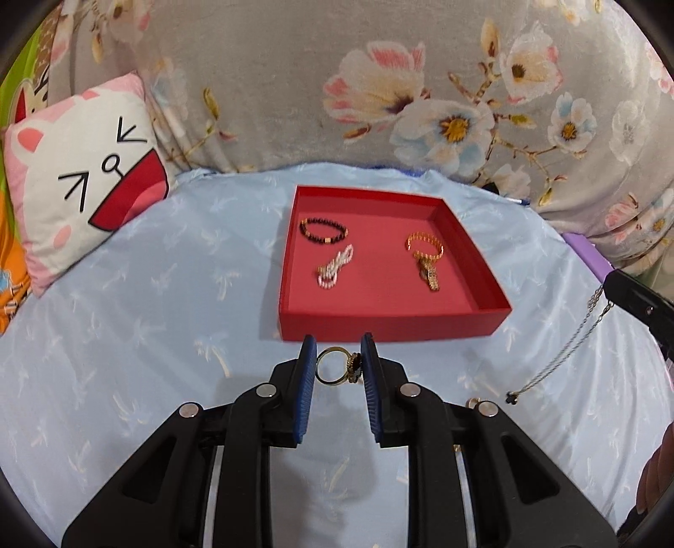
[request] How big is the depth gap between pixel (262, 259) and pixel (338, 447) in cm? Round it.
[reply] 15 centimetres
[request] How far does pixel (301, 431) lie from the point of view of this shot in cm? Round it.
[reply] 7 centimetres
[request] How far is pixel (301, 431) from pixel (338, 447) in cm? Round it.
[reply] 13 centimetres
